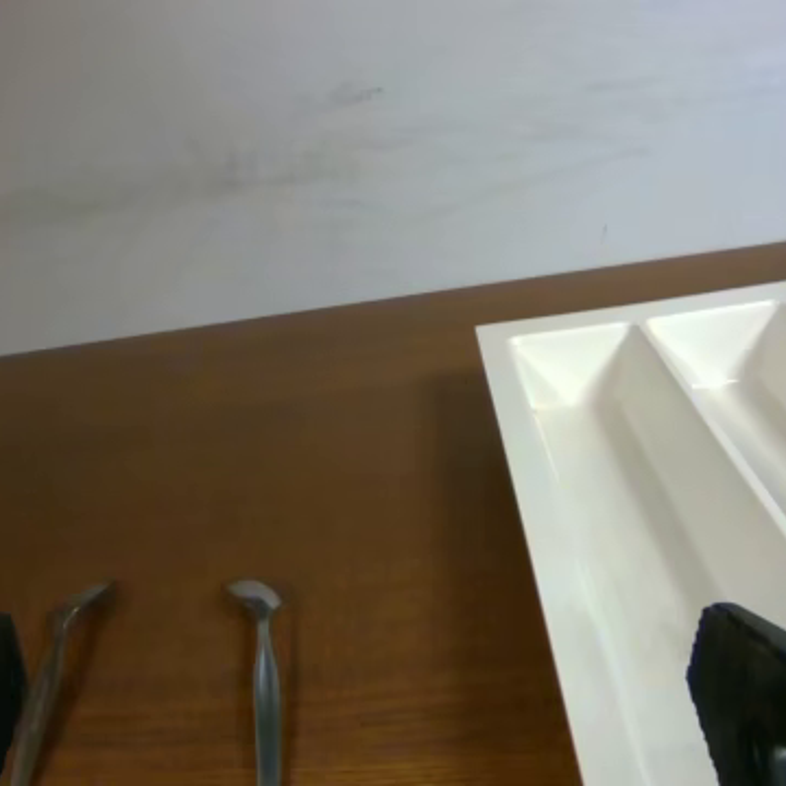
Suppose the image were accidentally flipped horizontally. Would the shiny metal spoon located at (252, 590) then show up to the left or right of the thin metal utensil located at (62, 618)?
=> left
Pulling the shiny metal spoon located at (252, 590) toward the side edge of the photo it's closest to: left or right?
=> left
